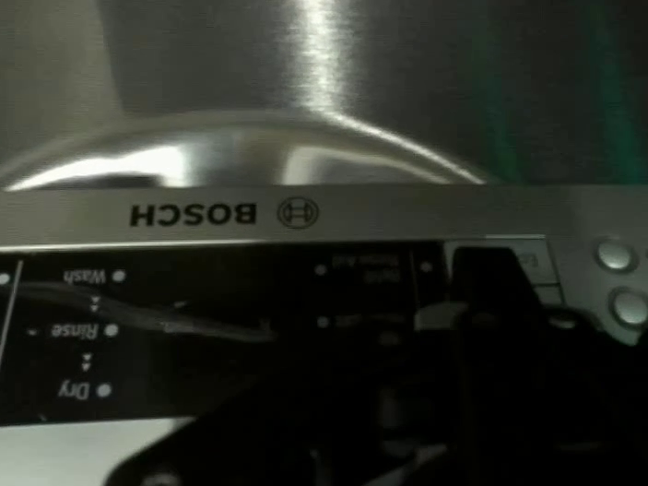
| spatial distance the spot at (37, 201) to the black display at (178, 375) | 7 cm. |
| camera range to the black display at (178, 375) | 16 cm. |
| straight-line distance the spot at (217, 214) to the spot at (111, 330) | 4 cm. |
| the spot at (37, 201) depth | 19 cm. |
| the spot at (469, 216) distance from the spot at (287, 130) | 8 cm. |
| the spot at (469, 216) z distance from camera | 19 cm. |
